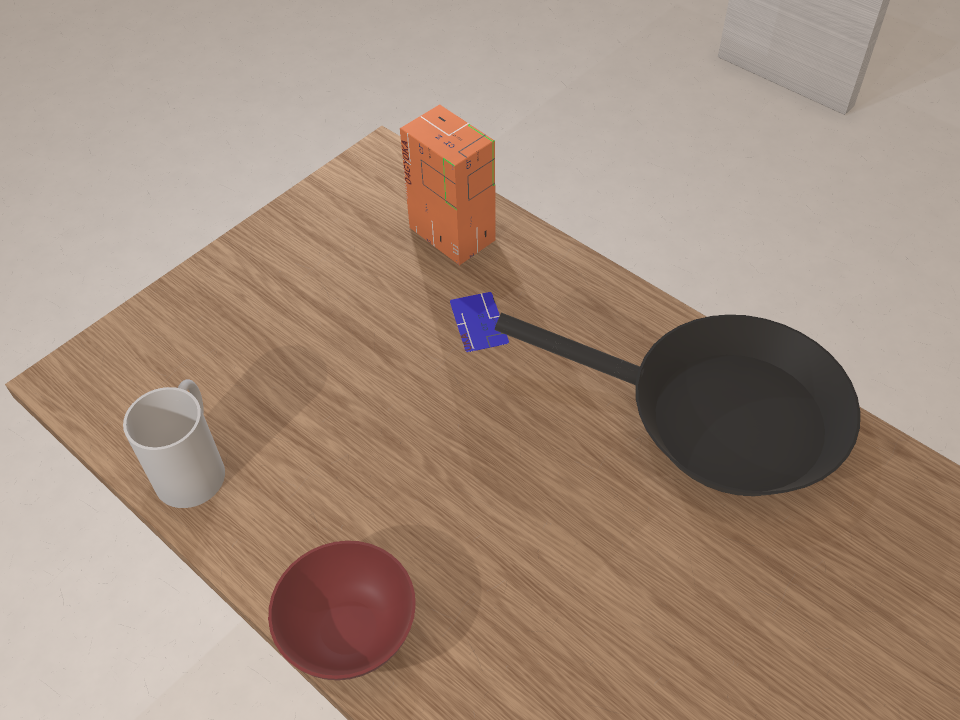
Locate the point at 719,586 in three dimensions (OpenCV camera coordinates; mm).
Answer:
(239, 226, 999)

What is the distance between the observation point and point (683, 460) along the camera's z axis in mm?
1087

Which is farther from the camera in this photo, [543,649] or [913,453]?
[913,453]

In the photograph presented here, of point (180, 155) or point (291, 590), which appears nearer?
point (291, 590)

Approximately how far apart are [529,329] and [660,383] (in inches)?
6.48

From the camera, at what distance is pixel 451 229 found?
123.9 centimetres

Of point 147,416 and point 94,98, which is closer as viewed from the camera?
point 147,416

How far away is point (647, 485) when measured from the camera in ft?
3.519

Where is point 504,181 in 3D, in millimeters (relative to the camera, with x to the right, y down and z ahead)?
(61, -447, 2508)

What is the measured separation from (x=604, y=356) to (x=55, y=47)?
2.419 m

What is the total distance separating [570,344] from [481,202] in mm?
231

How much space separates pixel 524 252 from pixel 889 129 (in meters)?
1.720

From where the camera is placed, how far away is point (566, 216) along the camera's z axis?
242.6 cm

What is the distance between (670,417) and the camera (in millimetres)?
1122

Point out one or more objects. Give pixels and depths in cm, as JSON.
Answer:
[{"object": "mug", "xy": [180, 462], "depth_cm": 100.3}, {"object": "card", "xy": [478, 321], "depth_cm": 121.9}]

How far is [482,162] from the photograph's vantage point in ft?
3.883

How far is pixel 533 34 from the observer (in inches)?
114.01

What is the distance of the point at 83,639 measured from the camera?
178.0 cm
